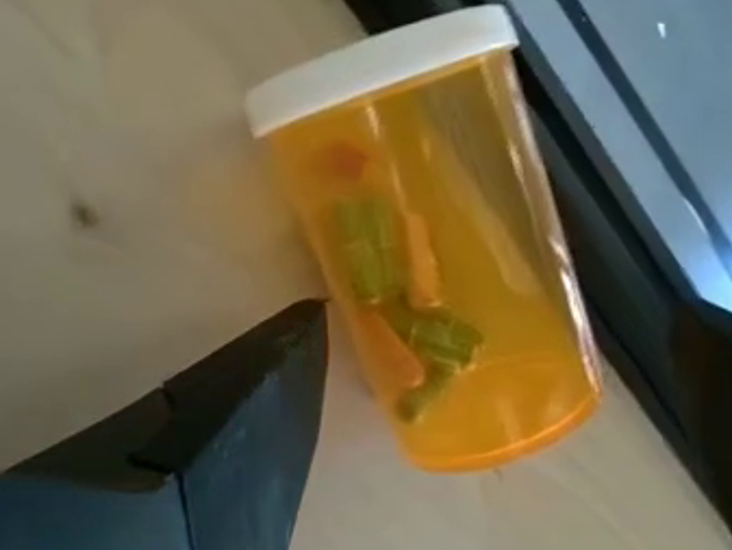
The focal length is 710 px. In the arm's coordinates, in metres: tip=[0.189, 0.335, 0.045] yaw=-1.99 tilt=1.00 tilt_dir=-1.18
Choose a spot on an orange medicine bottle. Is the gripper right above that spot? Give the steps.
Orange medicine bottle: at (431, 253)
Going straight down, the gripper lands at: (472, 337)
Error right in the image ≈ -0.007 m
Error up in the image ≈ 0.012 m
Image right, in the arm's axes = (cos(yaw), sin(yaw)) = (cos(-1.99), sin(-1.99)) = (-0.407, -0.913)
Image up, in the arm's axes = (-sin(yaw), cos(yaw)) = (0.913, -0.407)
Move = error right × image right + error up × image up = -0.007 × (-0.407, -0.913) + 0.012 × (0.913, -0.407) = (0.014, 0.002) m
New position = tip + move = (0.189, 0.335) + (0.014, 0.002) = (0.203, 0.337) m
Distance to move = √(0.014² + 0.002²) = 0.014 m
Lined up (within 0.02 m)? 0.014 < 0.02, so yes
